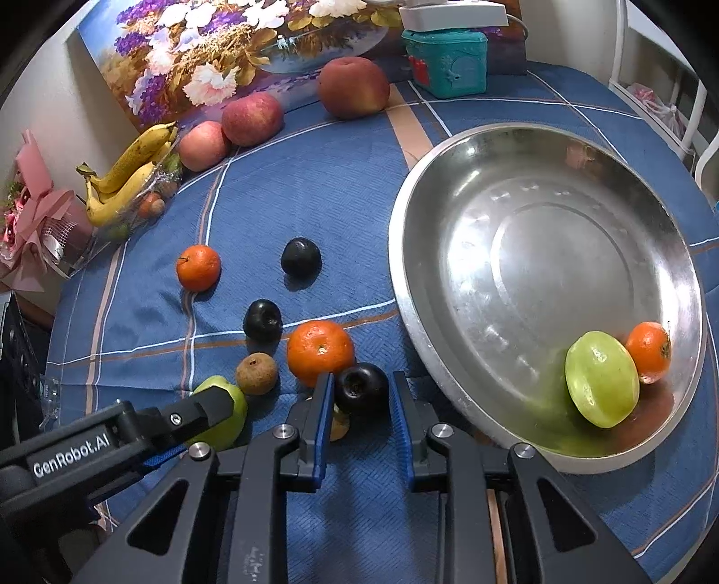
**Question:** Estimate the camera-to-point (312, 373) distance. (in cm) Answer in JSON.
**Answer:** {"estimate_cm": 13.5}

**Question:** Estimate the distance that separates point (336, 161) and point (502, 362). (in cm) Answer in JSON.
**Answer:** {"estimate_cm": 20.7}

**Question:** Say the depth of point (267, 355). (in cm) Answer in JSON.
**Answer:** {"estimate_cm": 15.8}

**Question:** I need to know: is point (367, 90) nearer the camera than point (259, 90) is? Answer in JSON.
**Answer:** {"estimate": true}

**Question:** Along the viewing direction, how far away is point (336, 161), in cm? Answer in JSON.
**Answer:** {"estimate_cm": 22.0}

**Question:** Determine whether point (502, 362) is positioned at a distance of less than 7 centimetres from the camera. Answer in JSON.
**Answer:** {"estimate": false}

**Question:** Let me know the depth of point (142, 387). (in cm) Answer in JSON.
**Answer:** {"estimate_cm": 19.2}

